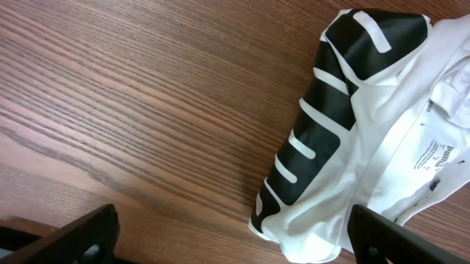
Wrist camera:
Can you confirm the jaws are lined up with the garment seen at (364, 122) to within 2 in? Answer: Nope
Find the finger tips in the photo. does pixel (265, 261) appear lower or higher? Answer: In the photo, pixel (265, 261) appears lower than the finger tips.
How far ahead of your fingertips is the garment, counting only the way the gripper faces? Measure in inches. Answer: Roughly 3.4 in ahead of the tips.
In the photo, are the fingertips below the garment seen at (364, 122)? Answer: Yep.
